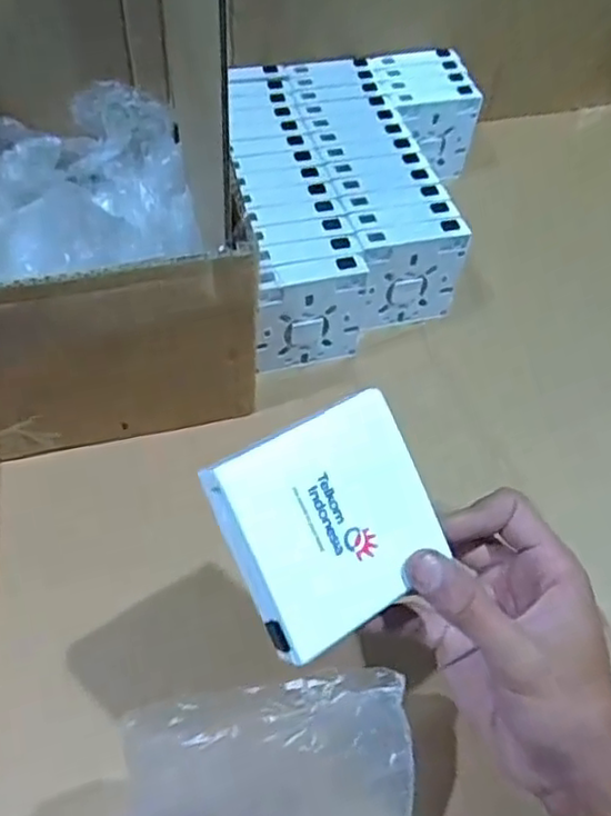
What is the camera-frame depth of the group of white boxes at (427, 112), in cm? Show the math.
Edge pixels: (372, 56), (454, 179)
Actual size across the line of sight ≈ 14.1 cm
Size in pixels = sqrt((454 - 372)^2 + (179 - 56)^2) = 148 px
Focal length ≈ 710 px
Depth = focal length * actual size / size in pixels = 710 * 14.1 / 148 = 67.6 cm
